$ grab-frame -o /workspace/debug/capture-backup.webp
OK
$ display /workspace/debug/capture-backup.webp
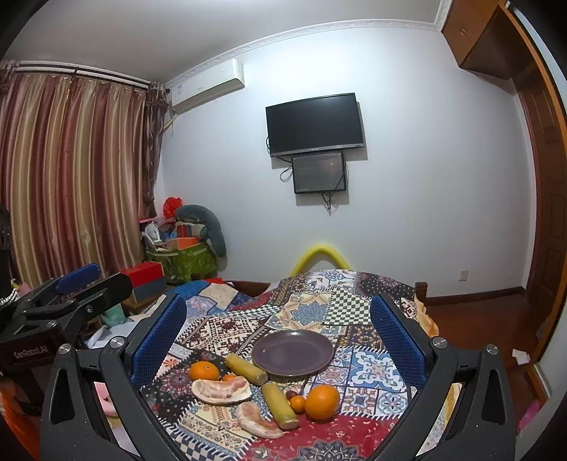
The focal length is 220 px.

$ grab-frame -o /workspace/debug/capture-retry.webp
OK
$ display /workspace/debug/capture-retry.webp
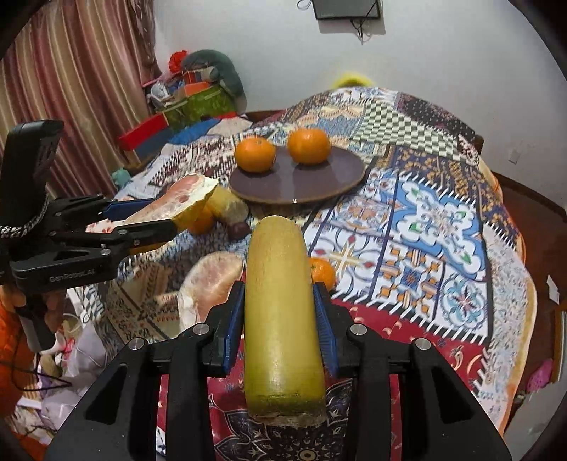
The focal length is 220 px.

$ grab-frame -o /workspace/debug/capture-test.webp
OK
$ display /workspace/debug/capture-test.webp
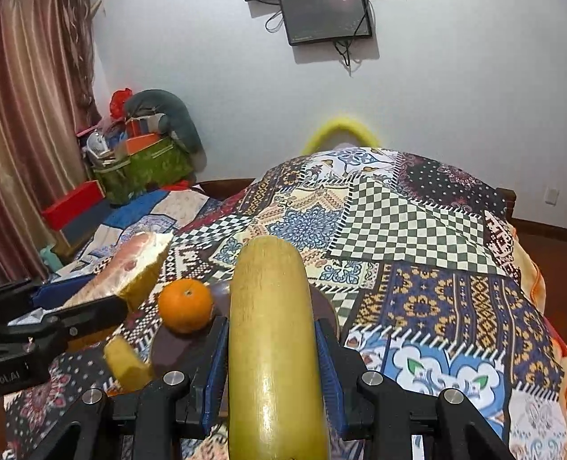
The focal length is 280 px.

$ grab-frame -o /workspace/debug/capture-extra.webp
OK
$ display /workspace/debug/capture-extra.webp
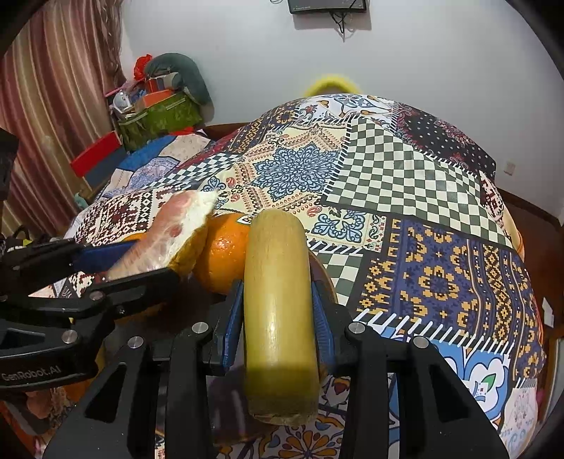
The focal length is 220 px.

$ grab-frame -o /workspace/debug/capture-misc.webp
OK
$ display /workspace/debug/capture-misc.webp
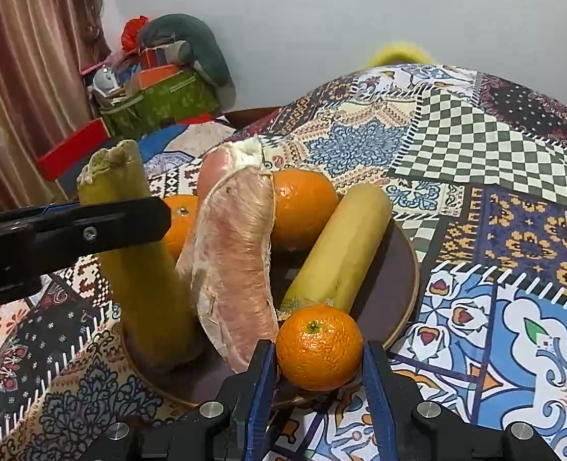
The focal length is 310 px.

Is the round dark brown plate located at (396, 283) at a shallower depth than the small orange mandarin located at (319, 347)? no
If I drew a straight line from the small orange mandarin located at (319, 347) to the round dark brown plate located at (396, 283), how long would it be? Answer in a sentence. The distance separating the small orange mandarin located at (319, 347) and the round dark brown plate located at (396, 283) is roughly 0.075 m.
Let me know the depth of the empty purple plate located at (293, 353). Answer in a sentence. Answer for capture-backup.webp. The empty purple plate located at (293, 353) has a depth from the camera of 0.481 m.
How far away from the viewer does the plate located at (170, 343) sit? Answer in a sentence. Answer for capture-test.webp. Along the camera's viewing axis, the plate located at (170, 343) is 0.260 m out.
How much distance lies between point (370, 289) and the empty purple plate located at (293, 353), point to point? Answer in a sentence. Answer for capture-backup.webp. The empty purple plate located at (293, 353) lies at a distance from point (370, 289) of about 0.435 m.
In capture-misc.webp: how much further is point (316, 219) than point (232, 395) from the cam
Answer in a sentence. The camera's distance to point (316, 219) is greater than its distance to point (232, 395) by 0.114 m.
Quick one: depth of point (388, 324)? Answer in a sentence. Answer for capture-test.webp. Seen from the camera, point (388, 324) lies at a depth of 0.244 m.
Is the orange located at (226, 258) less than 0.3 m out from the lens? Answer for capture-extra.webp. yes
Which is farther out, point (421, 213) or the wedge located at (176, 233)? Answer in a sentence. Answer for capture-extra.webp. Of the two, point (421, 213) and the wedge located at (176, 233), the farther is point (421, 213).
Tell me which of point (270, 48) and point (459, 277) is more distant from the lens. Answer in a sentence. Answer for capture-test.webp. Of point (270, 48) and point (459, 277), the one sitting further away is point (270, 48).
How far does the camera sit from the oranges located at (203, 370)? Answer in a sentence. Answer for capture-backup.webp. Looking through the camera, the oranges located at (203, 370) are about 0.369 m away.
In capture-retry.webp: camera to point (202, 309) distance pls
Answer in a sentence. From the look of it, point (202, 309) is 0.163 m from the camera.
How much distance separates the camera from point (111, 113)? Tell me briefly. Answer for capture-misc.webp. Point (111, 113) is at a depth of 1.450 m.
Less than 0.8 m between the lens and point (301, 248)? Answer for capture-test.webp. yes
